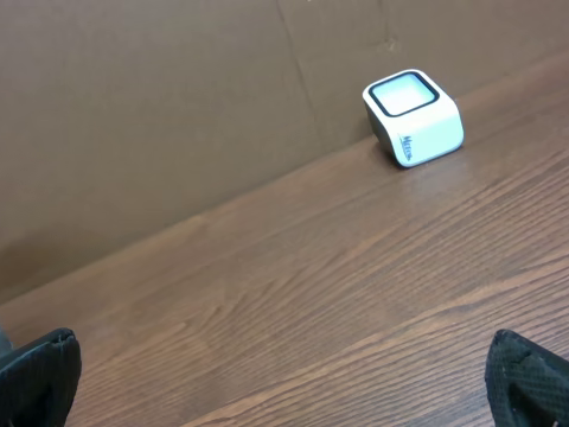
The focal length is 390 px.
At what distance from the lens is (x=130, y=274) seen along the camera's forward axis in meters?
0.54

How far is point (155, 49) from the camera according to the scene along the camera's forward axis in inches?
21.19

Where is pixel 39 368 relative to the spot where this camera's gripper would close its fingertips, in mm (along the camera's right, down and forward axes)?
(-47, -3, -19)

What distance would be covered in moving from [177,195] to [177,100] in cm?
15.1

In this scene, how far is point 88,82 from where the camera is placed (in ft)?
1.77

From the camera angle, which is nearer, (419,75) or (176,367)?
(176,367)

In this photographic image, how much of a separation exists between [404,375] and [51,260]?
0.60m

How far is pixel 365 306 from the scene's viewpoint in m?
0.33

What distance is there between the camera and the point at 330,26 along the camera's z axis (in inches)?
22.27

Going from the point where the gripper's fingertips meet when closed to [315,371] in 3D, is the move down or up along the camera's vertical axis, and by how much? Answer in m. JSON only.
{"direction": "down", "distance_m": 0.087}

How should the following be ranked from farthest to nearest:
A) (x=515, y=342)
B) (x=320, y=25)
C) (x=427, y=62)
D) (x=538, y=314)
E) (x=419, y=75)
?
(x=427, y=62) → (x=320, y=25) → (x=419, y=75) → (x=538, y=314) → (x=515, y=342)

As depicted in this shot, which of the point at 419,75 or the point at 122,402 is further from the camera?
the point at 419,75

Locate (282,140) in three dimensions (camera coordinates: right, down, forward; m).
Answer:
(-0.003, -0.117, 0.622)

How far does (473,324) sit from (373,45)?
45.6 centimetres

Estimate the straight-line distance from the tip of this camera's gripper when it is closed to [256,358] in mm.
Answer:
249

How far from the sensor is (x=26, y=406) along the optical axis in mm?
73

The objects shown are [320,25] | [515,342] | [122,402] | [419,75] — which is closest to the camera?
[515,342]

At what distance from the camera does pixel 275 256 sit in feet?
1.46

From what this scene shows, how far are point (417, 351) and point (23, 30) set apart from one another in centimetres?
60.4

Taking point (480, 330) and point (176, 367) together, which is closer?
point (480, 330)

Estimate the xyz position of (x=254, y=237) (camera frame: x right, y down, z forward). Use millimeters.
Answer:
(-40, 32, 501)

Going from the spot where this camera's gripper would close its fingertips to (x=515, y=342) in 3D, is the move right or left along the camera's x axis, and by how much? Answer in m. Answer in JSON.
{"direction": "right", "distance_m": 0.053}

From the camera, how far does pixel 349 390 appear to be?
0.27 metres

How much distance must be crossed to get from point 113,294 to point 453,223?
43.0 cm

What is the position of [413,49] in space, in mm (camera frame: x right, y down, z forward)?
(200, -256, 600)

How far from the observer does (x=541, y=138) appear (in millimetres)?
446

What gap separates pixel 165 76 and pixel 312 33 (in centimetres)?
22.4
